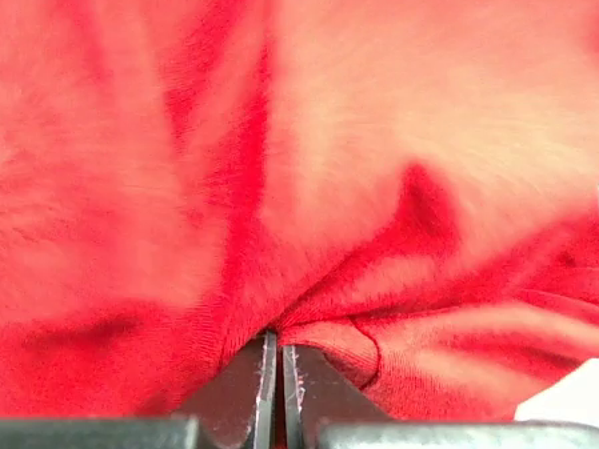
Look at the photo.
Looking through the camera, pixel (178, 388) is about 12.3cm away.
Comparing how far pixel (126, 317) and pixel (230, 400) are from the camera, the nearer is pixel (230, 400).
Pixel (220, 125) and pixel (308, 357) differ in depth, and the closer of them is pixel (308, 357).
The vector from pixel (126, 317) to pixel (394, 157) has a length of 8.2cm.
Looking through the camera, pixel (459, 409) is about 12.9cm away.
